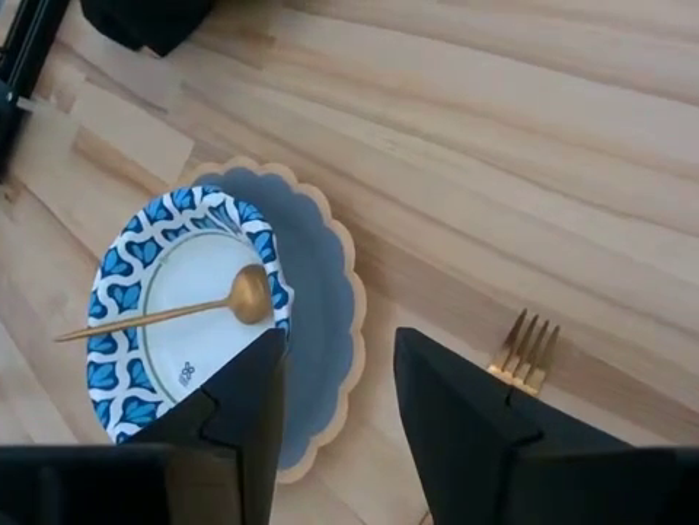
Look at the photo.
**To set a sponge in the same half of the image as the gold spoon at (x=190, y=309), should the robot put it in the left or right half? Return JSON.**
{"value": "left"}

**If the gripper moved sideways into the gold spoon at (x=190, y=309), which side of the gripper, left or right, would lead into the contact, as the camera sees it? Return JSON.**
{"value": "left"}

